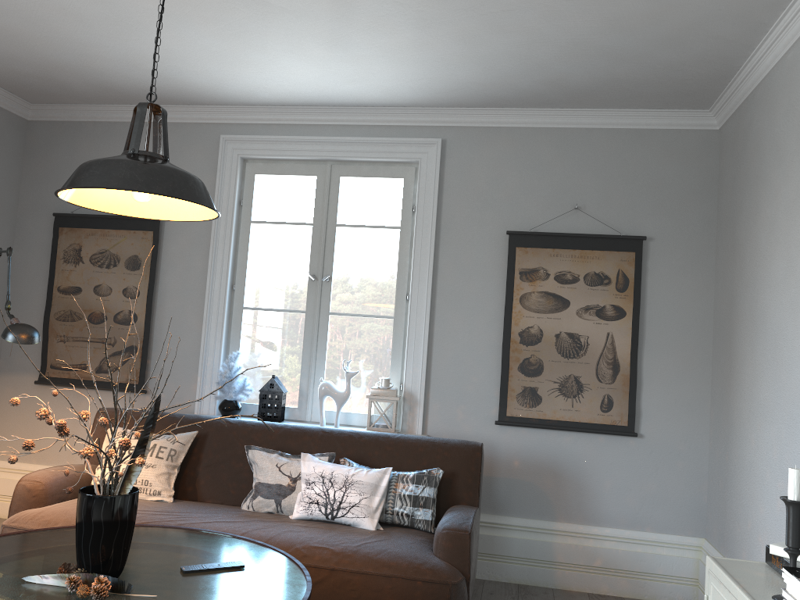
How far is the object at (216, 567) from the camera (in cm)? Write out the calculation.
Edges: (180, 570), (244, 565)
True span ≈ 21.7 cm
Span in the image = sqrt((244 - 180)^2 + (570 - 565)^2) = 64 px
Focal length ≈ 690 px
Distance from the camera = focal length * true span / span in the image = 690 * 21.7 / 64 = 234.0 cm
